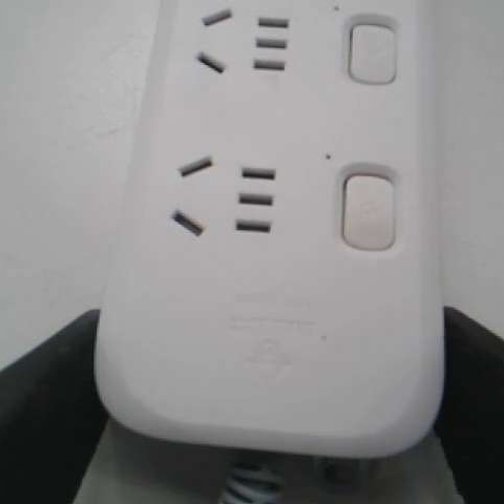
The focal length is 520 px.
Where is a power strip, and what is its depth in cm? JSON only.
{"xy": [277, 274], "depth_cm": 10.0}
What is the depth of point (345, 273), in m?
0.10
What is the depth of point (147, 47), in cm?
16.4
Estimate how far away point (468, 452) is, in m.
0.10
